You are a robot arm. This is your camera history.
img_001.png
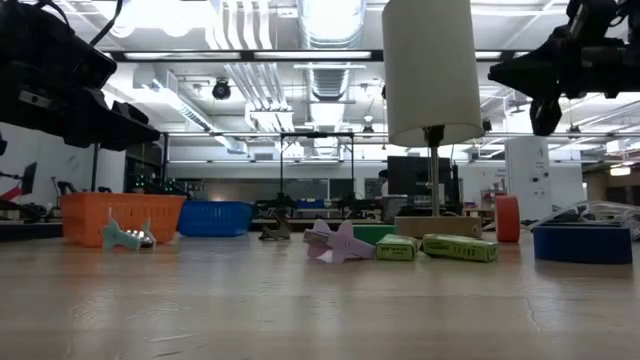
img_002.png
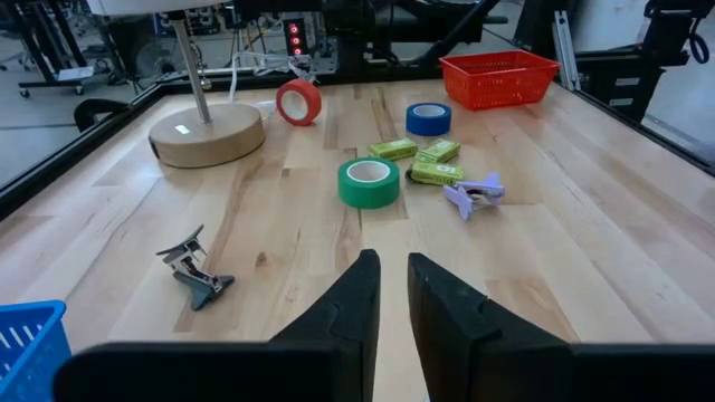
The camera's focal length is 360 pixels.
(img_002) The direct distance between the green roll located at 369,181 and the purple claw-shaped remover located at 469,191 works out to 10.9 centimetres.
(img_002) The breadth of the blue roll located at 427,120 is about 6.4 centimetres.
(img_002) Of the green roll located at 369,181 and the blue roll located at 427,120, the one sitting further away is the blue roll.
